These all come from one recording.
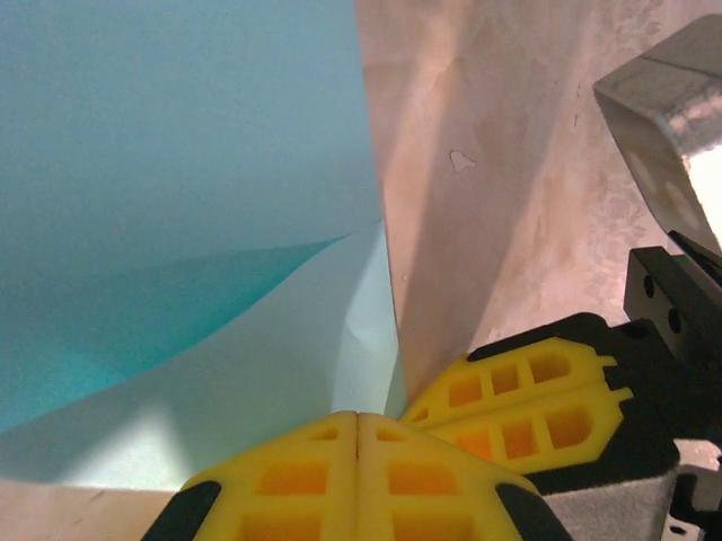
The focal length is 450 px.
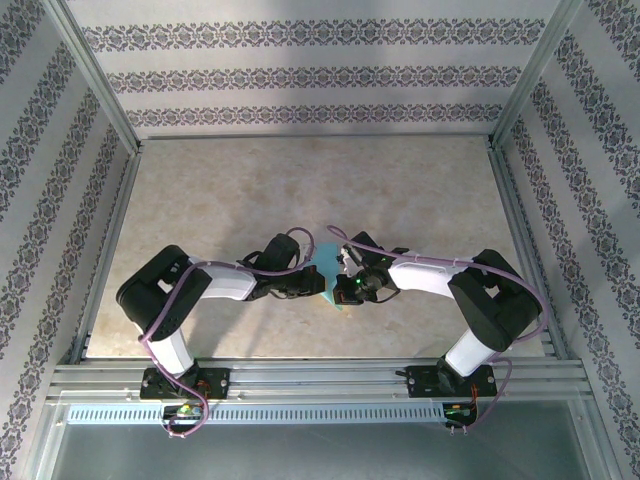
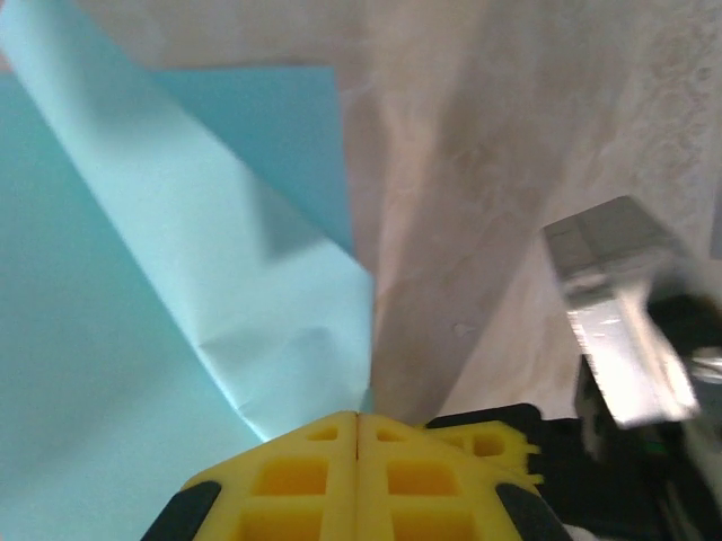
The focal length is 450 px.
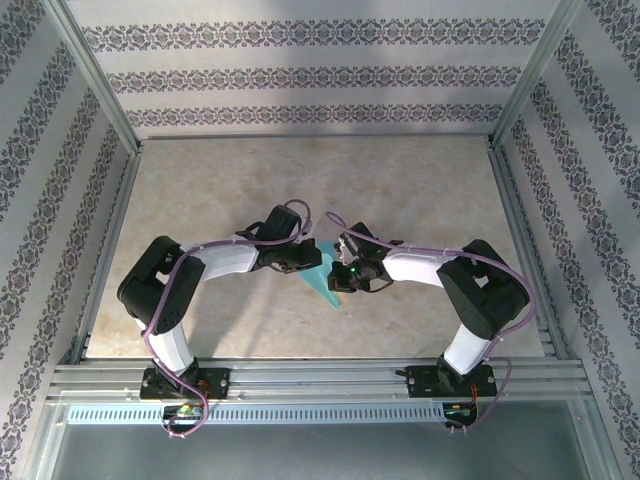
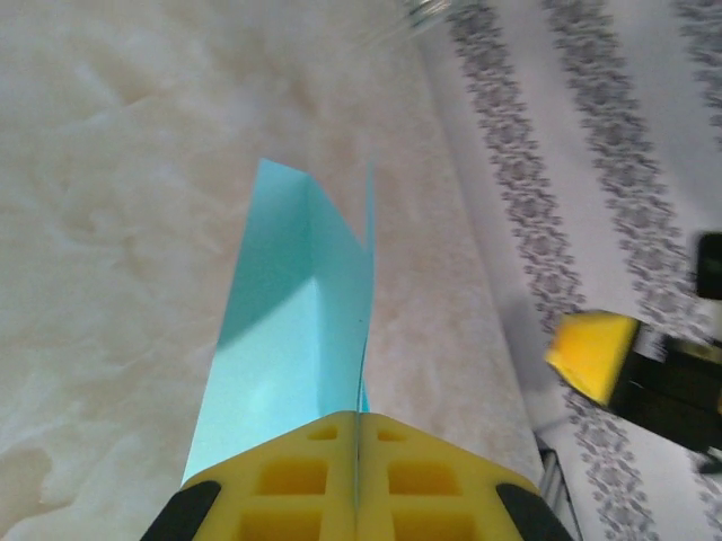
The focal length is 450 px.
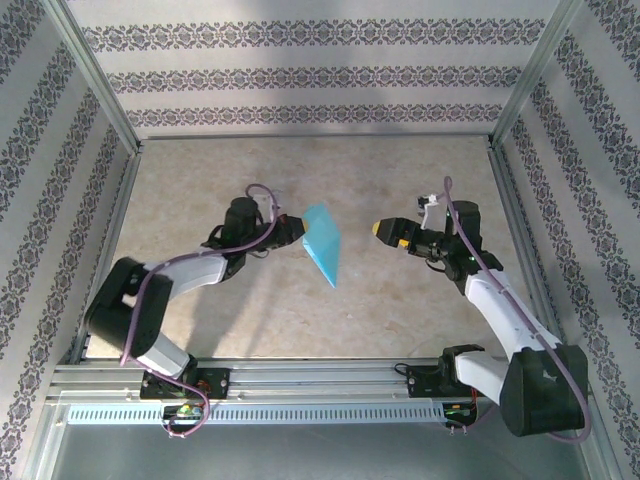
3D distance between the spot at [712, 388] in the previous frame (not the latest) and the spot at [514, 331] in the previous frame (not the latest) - 17.5 inches
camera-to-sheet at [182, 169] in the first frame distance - 3.0 inches
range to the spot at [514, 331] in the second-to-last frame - 27.2 inches
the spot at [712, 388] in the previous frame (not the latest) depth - 9.8 inches
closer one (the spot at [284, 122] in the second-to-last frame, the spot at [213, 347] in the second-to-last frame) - the spot at [213, 347] in the second-to-last frame
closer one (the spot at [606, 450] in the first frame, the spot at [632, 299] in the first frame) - the spot at [606, 450] in the first frame
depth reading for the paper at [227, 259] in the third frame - 4.3 inches
